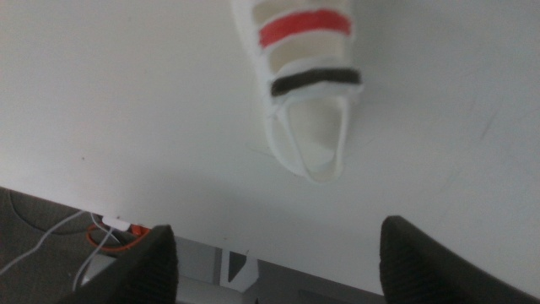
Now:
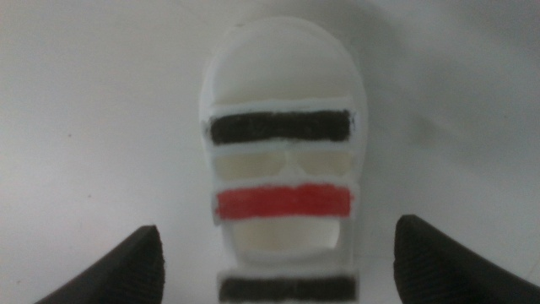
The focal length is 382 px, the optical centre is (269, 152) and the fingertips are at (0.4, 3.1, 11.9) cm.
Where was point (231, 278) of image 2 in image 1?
[278, 79]
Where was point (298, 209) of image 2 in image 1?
[318, 25]
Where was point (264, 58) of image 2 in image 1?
out of view
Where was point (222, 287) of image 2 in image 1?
[272, 87]
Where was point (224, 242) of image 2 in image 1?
[267, 66]
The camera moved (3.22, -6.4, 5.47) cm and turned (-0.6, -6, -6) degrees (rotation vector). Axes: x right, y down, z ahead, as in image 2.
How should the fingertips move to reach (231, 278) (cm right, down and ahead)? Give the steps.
Same point in image 1: (278, 79)
Lens distortion: small
Without the rotation = (278, 79) rotated by (0.6, 6, 6) degrees = (326, 78)
Parallax in y = 78 − 278 = -200 px
Pixels from centre = 78 − 152 = -74 px
Depth = (focal length × move down − pixels from centre × move ahead) / parallax = (382 × (-6.4) − (-74) × 5.47) / (-200) = (-2444.8 − (-404.78)) / (-200) = -2040.02 / (-200) = 10.2 cm
Right of the camera = (x − centre x) × depth / focal length = (231 − 269) × 10.2 / 382 = -1.0 cm
Down from the camera = (y − centre y) × depth / focal length = (278 − 152) × 10.2 / 382 = 3.4 cm
Offset = (right, down, depth) − fingertips = (-1.0, 3.4, 10.2) − (0.4, 3.1, 11.9) = (-1.4, 0.3, -1.7) cm
If I closed now, would that point be between the fingertips? yes
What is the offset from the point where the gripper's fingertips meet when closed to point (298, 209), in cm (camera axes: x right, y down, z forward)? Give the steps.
Same point in image 1: (318, 25)
Lens distortion: small
Without the rotation = (318, 25) rotated by (0.6, 6, 6) degrees = (373, 26)
Parallax in y = 26 − 209 = -183 px
Pixels from centre = 26 − 152 = -126 px
Depth = (focal length × move down − pixels from centre × move ahead) / parallax = (382 × (-6.4) − (-126) × 5.47) / (-183) = (-2444.8 − (-689.22)) / (-183) = -1755.58 / (-183) = 9.6 cm
Right of the camera = (x − centre x) × depth / focal length = (298 − 269) × 9.6 / 382 = 0.7 cm
Down from the camera = (y − centre y) × depth / focal length = (209 − 152) × 9.6 / 382 = 1.4 cm
Offset = (right, down, depth) − fingertips = (0.7, 1.4, 9.6) − (0.4, 3.1, 11.9) = (0.3, -1.7, -2.3) cm
If I closed now, would that point be between the fingertips? no
